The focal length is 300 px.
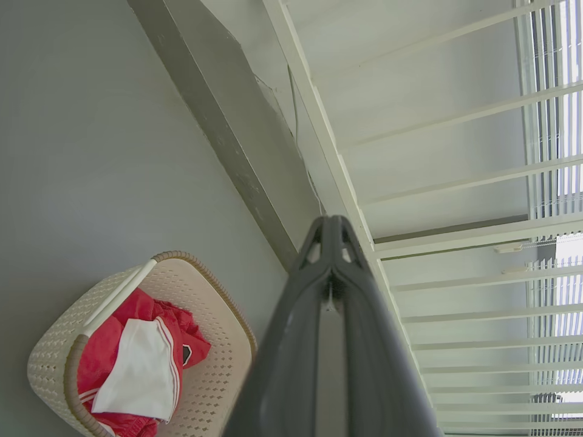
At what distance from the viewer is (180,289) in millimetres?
495

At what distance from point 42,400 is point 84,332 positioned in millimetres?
138

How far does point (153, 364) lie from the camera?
1.449 ft

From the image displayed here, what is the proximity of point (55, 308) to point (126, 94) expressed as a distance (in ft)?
1.233

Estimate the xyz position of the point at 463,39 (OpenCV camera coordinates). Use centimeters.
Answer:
(46.7, -49.2, 74.5)

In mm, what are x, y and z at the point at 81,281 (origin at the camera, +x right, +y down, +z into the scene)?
(-298, 90, 446)

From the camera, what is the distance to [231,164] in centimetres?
75.4

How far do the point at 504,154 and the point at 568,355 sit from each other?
2.758 feet

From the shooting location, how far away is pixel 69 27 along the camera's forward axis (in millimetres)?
480

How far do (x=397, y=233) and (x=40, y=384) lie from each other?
41.62 inches

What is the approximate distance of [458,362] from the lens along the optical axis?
47.92 inches

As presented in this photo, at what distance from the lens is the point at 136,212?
53.8 centimetres

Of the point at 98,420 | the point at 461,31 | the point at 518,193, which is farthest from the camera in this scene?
the point at 518,193

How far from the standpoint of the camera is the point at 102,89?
517 millimetres

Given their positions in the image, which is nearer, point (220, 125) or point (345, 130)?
point (220, 125)

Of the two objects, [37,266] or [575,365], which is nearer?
[37,266]

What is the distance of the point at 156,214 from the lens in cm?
57.4

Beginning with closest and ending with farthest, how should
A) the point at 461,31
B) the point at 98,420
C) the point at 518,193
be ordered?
1. the point at 98,420
2. the point at 461,31
3. the point at 518,193

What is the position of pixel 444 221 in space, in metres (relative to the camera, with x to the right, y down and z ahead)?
(0.563, 0.010, 1.050)

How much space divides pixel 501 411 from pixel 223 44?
5.706ft

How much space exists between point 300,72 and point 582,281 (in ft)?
3.595

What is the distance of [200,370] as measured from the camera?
545 mm

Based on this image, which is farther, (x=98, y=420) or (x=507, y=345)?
(x=507, y=345)
